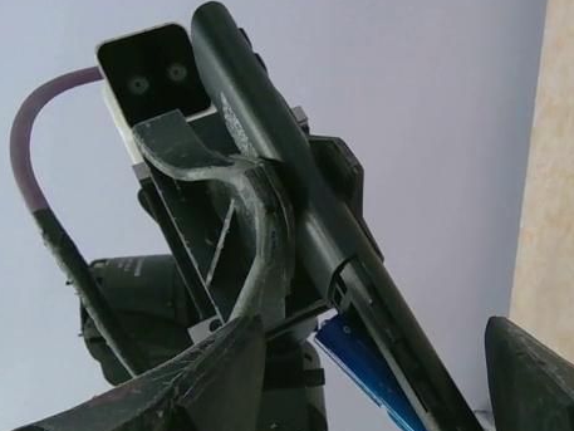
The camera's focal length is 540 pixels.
What is the depth value of the spot at (544,414)? In m, please.
0.086 metres
What is the depth value of the spot at (289,48)? In m, please.
0.720 metres
What is the depth value of the spot at (302,55)? In m, please.
0.722 metres
What is the depth value of the spot at (11,362)? In m, please.
0.701 metres
What is the depth value of the spot at (68,48)? In m, please.
0.703 metres
What is the depth value of the spot at (418,341)? In m, please.
0.120 metres
